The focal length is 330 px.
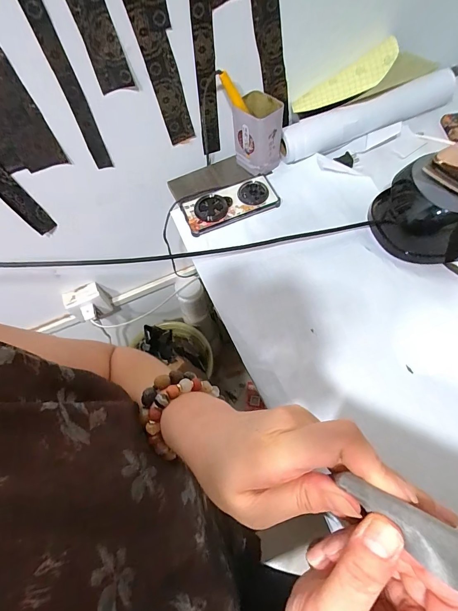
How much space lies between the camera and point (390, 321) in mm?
462

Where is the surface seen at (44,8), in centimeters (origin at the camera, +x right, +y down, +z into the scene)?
(-22.8, -36.6, 40.7)

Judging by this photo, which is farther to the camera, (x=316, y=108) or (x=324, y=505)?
(x=316, y=108)

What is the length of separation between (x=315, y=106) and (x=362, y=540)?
2.179ft

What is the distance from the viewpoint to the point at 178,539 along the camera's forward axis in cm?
25.2

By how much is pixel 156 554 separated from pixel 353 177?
0.604 meters

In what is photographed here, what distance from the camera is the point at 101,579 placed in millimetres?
188

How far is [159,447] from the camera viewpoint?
0.271m

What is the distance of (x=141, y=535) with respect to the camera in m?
0.225

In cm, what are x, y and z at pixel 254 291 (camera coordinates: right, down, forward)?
(4.0, -2.3, 52.1)

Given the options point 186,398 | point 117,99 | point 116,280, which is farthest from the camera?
point 116,280

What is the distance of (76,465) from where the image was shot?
0.714 feet

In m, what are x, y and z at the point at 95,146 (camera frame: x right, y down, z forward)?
(-0.226, -0.269, 0.559)

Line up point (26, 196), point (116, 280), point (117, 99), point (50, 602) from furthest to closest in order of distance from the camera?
point (116, 280) > point (26, 196) > point (117, 99) > point (50, 602)

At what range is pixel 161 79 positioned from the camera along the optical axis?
1.685ft

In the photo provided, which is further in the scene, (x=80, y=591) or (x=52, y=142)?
(x=52, y=142)

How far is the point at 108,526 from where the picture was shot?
0.208m

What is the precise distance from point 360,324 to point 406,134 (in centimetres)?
40.2

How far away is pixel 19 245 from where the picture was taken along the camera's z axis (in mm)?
623

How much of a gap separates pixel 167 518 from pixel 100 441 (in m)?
0.079

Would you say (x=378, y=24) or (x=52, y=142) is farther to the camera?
(x=378, y=24)

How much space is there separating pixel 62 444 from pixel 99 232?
0.537 metres

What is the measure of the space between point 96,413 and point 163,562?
0.114 m
